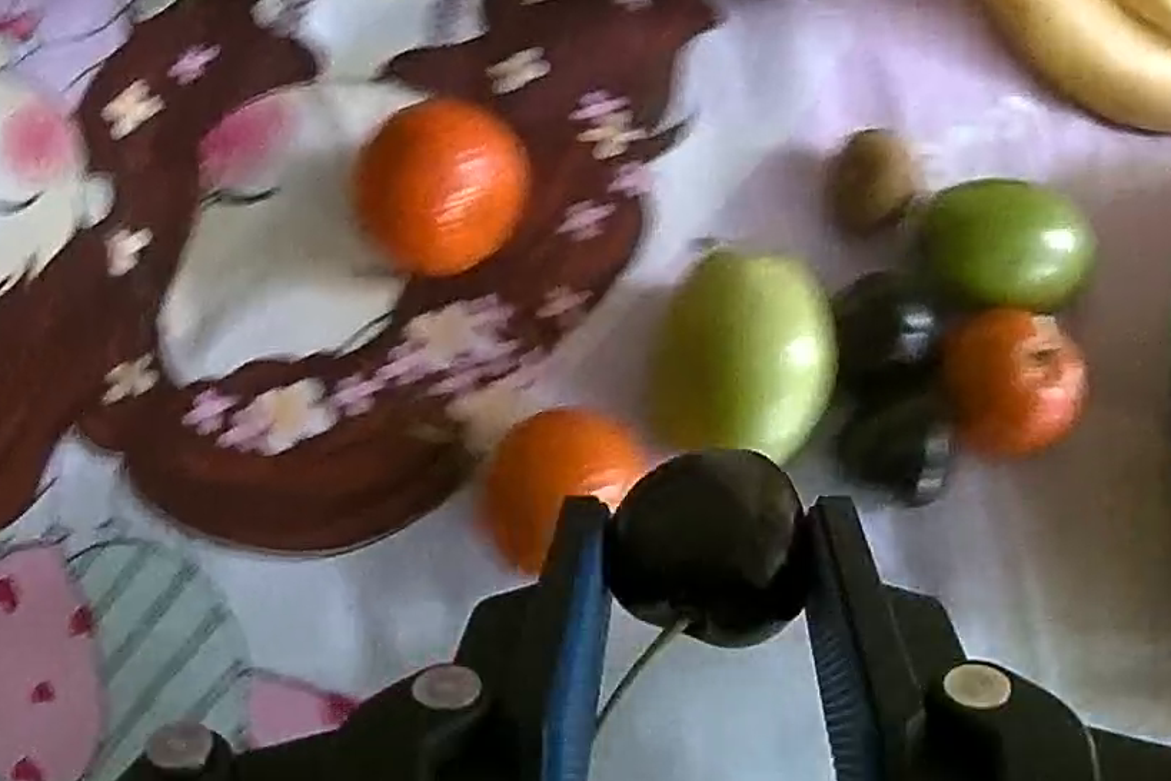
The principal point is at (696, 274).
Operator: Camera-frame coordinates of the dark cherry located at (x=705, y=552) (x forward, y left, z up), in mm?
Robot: (112, -1, -33)
